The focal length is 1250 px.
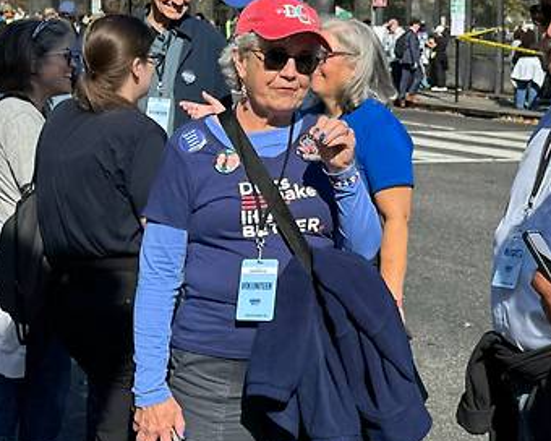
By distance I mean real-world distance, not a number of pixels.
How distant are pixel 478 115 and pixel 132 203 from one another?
2176cm

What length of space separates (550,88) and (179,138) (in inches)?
876

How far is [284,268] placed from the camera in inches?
116

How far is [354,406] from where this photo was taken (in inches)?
113

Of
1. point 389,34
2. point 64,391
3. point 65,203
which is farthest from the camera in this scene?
point 389,34

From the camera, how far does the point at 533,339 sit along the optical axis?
283 cm

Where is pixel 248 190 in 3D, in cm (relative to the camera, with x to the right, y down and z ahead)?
(-6, -7, 300)

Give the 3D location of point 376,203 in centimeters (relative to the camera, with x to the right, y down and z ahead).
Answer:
(31, -5, 385)

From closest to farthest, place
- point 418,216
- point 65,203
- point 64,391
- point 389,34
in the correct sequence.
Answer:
point 65,203, point 64,391, point 418,216, point 389,34

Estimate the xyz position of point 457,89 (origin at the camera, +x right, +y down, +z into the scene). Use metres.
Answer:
(4.25, -3.04, 28.96)

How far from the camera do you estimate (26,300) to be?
4.07 m

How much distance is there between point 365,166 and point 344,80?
0.90 ft

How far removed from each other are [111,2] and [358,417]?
17.8 ft

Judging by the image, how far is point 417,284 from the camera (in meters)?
8.35

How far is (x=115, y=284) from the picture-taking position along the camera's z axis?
12.5 ft

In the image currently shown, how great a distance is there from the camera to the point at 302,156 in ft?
9.97

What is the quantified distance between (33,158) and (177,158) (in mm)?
1660

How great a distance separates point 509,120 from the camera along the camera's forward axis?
2383 centimetres

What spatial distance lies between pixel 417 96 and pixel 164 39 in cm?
2467

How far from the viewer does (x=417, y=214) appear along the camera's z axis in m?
11.2

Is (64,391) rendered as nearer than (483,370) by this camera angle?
No

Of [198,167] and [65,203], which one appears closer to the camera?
[198,167]

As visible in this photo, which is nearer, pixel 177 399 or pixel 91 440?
pixel 177 399
